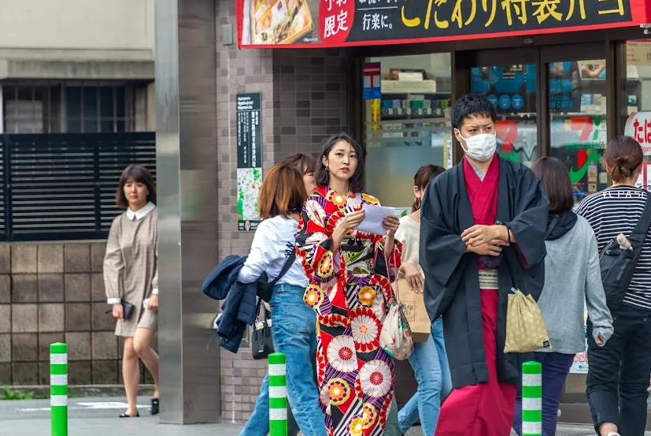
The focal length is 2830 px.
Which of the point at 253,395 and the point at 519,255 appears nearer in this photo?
the point at 519,255

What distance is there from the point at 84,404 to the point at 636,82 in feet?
26.4

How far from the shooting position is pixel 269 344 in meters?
18.2

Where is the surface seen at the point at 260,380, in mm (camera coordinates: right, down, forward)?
(-538, 1334, 23286)

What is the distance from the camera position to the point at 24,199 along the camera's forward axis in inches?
1174

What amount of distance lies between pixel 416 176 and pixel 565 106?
324cm

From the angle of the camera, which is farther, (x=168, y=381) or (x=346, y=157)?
(x=168, y=381)

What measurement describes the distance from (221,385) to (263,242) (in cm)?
623

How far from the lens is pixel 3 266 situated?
29.2 meters

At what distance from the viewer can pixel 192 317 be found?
2342 cm

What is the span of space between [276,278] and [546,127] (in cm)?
497

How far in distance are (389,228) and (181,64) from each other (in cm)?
779

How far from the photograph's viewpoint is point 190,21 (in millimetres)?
23512

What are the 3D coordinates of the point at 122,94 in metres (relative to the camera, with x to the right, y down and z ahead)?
(-2.50, -1.52, 34.90)

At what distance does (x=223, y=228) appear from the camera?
23.7m

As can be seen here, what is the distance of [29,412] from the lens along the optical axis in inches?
1028

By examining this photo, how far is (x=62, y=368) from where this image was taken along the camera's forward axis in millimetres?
15739

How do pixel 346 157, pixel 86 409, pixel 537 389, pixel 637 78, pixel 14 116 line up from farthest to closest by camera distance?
1. pixel 14 116
2. pixel 86 409
3. pixel 637 78
4. pixel 346 157
5. pixel 537 389

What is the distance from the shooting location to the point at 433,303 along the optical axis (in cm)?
1386

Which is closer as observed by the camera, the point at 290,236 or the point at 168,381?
the point at 290,236

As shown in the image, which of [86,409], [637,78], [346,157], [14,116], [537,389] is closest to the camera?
[537,389]

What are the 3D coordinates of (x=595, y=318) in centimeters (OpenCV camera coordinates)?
(143, 53, 1495)

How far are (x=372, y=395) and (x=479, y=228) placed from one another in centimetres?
271
